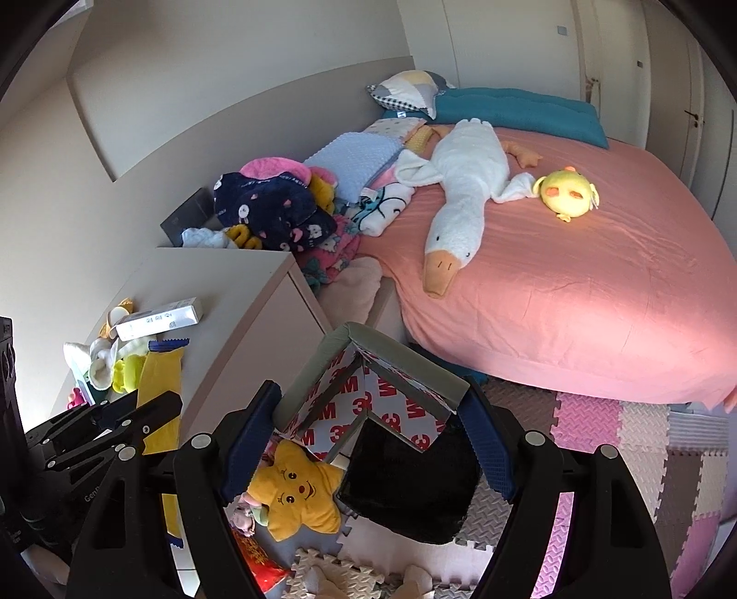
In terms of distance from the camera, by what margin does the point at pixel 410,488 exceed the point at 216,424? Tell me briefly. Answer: Around 17.5 inches, I think.
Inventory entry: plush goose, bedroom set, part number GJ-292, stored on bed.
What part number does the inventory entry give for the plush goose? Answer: The inventory entry gives the part number GJ-292.
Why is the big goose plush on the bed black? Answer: The big goose plush is actually white, with an orange beak.
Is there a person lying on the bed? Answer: No, there is no person lying on the bed.
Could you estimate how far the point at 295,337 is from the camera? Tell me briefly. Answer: Around 16.2 inches.
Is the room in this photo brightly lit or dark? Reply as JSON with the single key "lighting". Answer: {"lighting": "brightly lit"}
